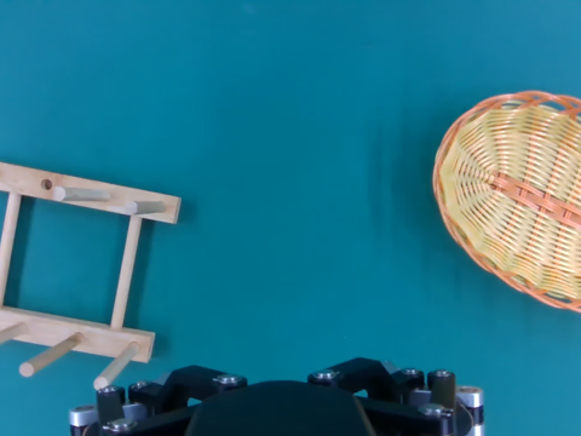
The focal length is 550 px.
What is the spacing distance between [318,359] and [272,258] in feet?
0.301

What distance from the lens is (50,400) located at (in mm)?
444

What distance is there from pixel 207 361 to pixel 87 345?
95 mm

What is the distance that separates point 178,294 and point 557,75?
0.360 meters

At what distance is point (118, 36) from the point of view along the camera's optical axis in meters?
0.443

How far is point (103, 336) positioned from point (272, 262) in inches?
5.77

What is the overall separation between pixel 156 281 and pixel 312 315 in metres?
0.132

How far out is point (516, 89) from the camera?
456mm

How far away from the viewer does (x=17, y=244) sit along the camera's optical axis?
0.442m

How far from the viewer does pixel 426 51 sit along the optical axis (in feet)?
1.487

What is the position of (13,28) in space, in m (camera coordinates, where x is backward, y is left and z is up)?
(-0.440, 0.222, 0.152)

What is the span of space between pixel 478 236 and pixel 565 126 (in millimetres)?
109

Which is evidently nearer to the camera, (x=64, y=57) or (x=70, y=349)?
(x=70, y=349)

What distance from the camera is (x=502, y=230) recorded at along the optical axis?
443mm

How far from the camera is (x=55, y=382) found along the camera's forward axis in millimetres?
444

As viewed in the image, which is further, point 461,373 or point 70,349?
point 461,373

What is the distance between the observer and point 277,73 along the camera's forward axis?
17.67 inches

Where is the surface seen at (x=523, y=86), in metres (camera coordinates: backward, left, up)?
(-0.456, -0.192, 0.108)

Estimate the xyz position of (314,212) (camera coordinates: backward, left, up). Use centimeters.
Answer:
(-45.1, -1.9, 0.4)

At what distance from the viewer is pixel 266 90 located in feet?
1.472
